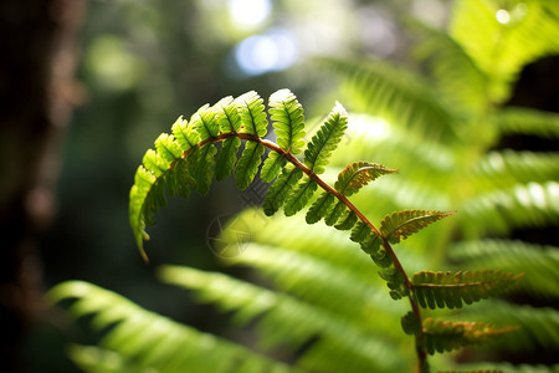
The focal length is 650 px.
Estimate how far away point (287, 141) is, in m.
0.247
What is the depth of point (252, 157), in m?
0.249
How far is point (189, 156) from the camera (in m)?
0.250
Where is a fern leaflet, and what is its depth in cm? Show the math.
Location: (459, 287)
Endpoints: (414, 291), (523, 274)
Size in the image = sqrt((523 - 414)^2 + (291 - 274)^2) = 110 px
Real size ≈ 4.2 cm
Distance = focal length * real size / size in the image = 650 * 4.2 / 110 = 24.8 cm
